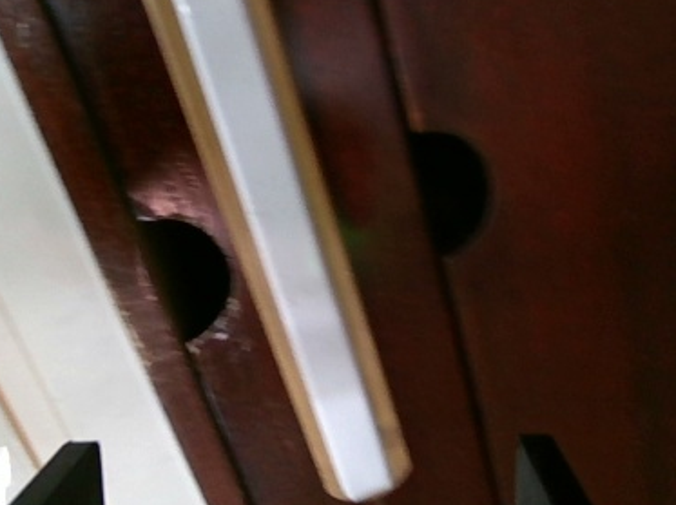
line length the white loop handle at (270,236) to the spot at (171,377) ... 7.1 cm
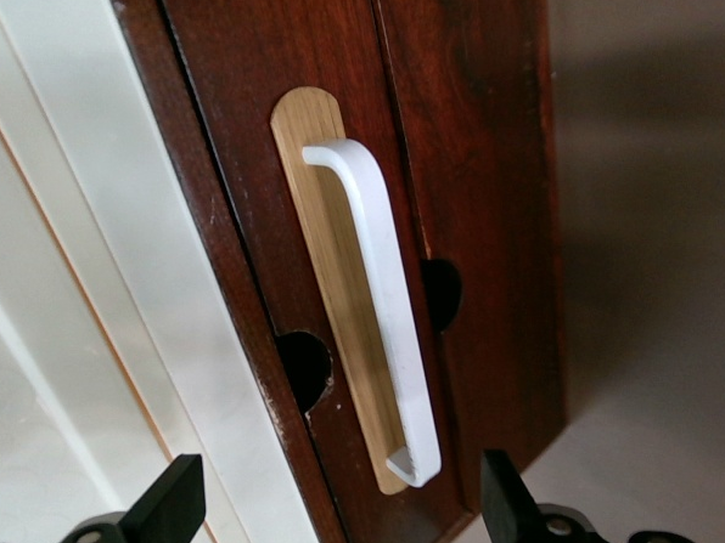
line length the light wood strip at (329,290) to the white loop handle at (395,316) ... 3.2 cm
